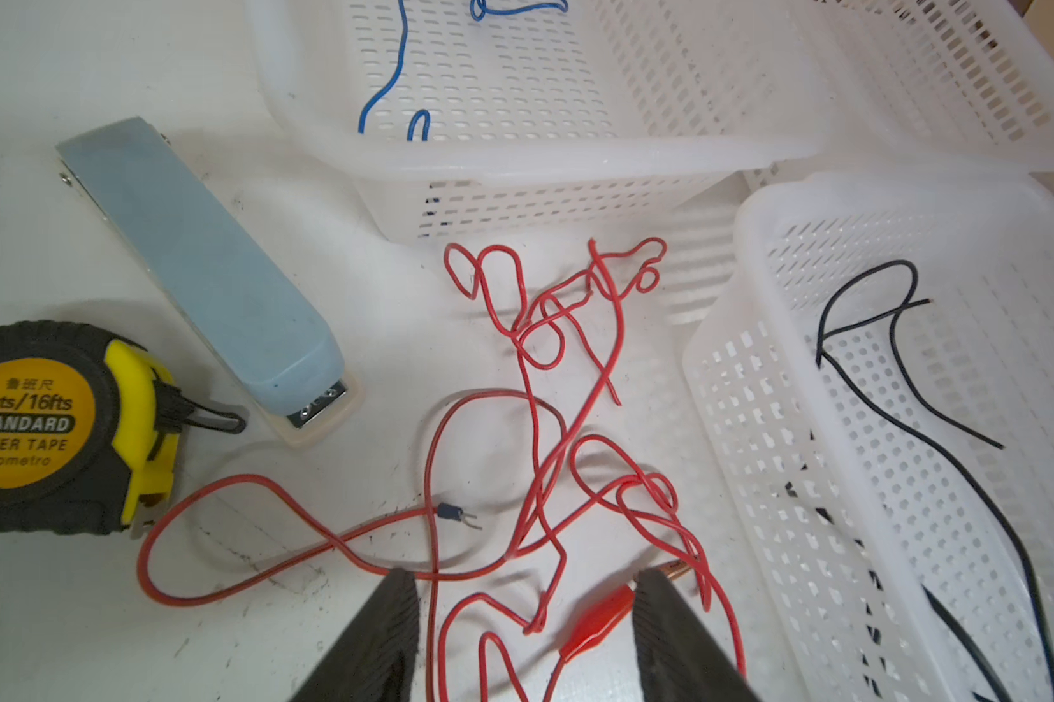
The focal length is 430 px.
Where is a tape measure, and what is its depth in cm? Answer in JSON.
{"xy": [55, 413], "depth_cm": 14.6}
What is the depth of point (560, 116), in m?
0.305
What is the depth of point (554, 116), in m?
0.304
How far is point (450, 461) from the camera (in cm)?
21.2
